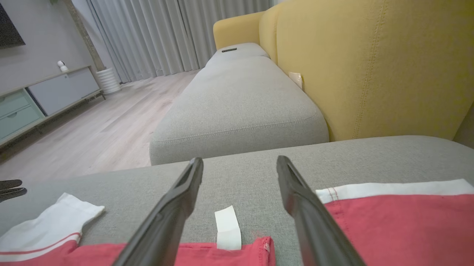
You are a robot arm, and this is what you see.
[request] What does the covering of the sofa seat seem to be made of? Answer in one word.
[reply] Fabric
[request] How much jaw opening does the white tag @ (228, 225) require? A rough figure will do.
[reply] Around 26 mm
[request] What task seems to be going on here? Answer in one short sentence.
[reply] A gripper seems to be handling a red and white cloth item lying on the sofa.
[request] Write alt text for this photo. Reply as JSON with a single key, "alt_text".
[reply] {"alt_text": "A gripper's two dark fingers reach over red and white cloth on a grey sofa with a yellow back, in a room with grey curtains and a low cabinet."}
